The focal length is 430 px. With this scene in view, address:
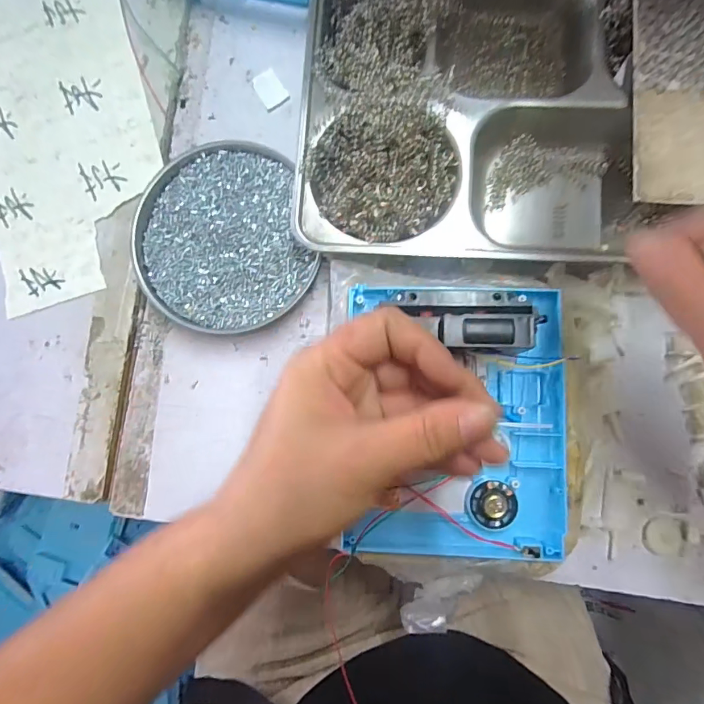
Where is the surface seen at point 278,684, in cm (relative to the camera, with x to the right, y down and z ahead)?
(-6.0, 27.5, 35.8)

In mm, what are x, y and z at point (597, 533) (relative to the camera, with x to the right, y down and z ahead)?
(166, 123, 293)

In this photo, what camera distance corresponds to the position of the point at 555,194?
0.311m

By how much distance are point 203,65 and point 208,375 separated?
24.6 cm

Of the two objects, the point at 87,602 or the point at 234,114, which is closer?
the point at 87,602

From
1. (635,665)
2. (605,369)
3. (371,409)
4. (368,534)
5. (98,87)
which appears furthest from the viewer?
(635,665)

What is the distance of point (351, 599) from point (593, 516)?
21.1cm

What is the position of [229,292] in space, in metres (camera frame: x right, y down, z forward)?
(-0.090, -0.044, 0.318)

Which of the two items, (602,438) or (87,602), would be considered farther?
(602,438)

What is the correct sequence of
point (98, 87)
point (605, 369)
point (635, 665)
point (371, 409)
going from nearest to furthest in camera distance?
point (371, 409) < point (605, 369) < point (98, 87) < point (635, 665)

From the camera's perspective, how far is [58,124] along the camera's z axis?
0.338 m

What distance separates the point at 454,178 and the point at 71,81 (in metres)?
0.309

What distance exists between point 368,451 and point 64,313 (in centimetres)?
28.3

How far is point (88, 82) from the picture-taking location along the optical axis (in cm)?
34.0

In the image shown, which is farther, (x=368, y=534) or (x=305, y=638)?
(x=305, y=638)

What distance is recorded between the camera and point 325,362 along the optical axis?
0.181 m

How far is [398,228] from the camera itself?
0.933 feet

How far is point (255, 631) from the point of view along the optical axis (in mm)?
367

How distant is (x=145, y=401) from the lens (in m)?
0.323

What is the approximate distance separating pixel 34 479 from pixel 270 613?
0.690 ft

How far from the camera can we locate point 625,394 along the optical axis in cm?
30.0

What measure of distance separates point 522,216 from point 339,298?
0.147m

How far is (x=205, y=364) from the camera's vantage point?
1.056ft
